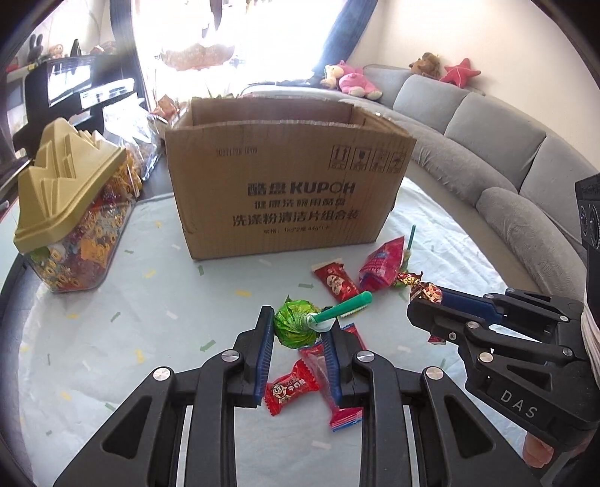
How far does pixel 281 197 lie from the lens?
8.09 inches

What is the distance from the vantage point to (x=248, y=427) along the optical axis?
0.134 m

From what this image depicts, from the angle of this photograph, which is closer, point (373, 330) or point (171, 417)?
point (171, 417)

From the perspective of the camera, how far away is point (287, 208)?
0.714 feet

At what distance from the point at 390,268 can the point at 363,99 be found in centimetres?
208.2

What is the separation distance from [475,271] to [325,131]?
0.300 m

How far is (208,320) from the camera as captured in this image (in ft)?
0.642

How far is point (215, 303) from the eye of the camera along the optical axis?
0.209m

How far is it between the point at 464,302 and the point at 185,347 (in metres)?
0.221

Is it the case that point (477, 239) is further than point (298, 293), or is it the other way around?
point (477, 239)

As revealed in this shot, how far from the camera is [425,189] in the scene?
97.7 centimetres

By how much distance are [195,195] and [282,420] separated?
196mm

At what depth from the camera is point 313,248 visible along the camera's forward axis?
10.78 inches

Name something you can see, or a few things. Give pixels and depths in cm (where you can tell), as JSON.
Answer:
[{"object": "tan lid", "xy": [71, 225]}, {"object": "grey sofa", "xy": [506, 150]}, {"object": "open cardboard box", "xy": [285, 180], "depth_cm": 19.3}, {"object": "green-wrapped lollipop", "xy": [294, 325], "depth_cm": 10.7}]

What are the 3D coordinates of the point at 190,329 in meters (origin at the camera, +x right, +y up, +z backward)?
(-0.097, -0.067, -0.186)

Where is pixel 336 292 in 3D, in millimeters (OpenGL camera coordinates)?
(38, -36, -219)

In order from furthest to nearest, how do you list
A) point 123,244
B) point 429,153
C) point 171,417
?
point 429,153 > point 123,244 > point 171,417

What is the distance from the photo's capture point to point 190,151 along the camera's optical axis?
15.1cm
